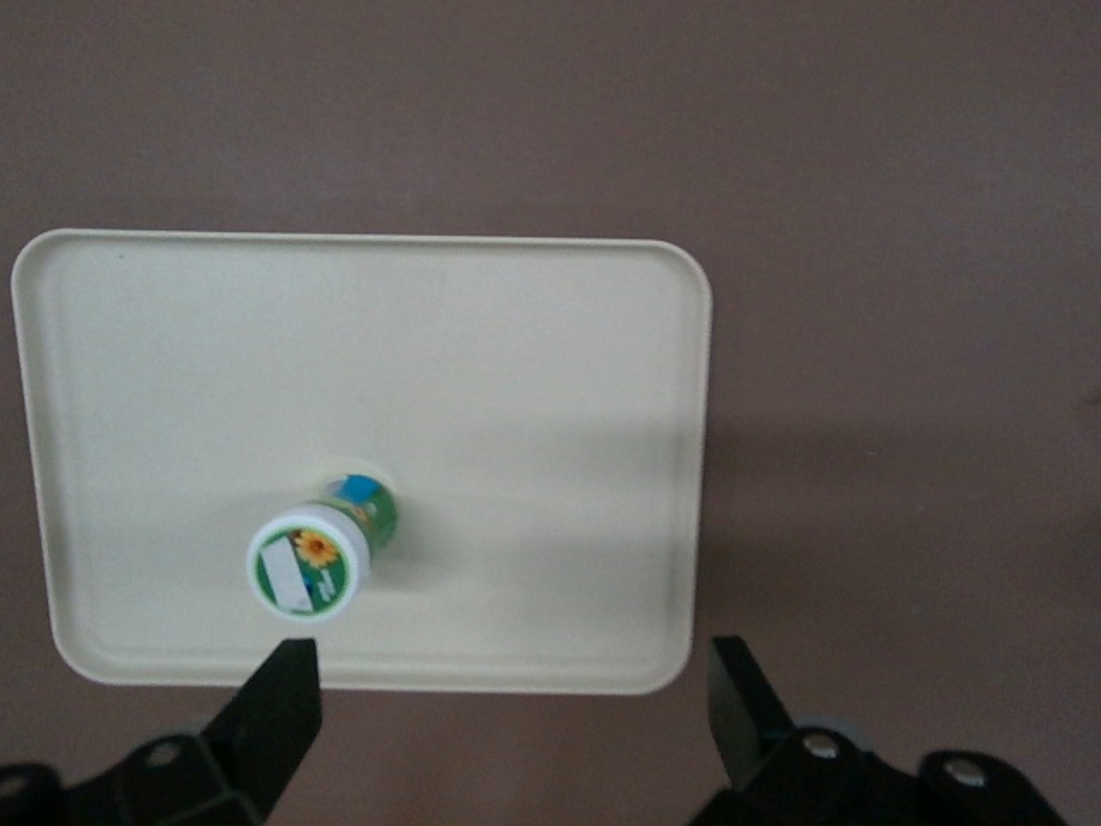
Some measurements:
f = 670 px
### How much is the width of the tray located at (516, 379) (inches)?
10.7 inches

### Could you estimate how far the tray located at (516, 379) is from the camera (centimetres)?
37.7 centimetres

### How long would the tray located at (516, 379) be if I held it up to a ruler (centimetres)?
38.6 centimetres

